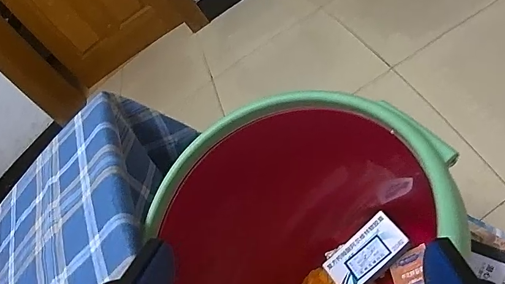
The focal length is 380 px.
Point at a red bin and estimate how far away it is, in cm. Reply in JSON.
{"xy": [271, 206], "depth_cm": 36.8}
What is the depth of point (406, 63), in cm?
100.4
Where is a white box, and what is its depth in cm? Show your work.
Location: (366, 259)
Opposite edges: (332, 281), (397, 227)
Apparent size = √((397 - 332)² + (281 - 227)²) = 85 px
Physical size ≈ 9.0 cm
Distance = focal length · physical size / apparent size = 380 · 9.0 / 85 = 40.2 cm
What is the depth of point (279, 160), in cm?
33.1
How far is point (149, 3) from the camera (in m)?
1.770
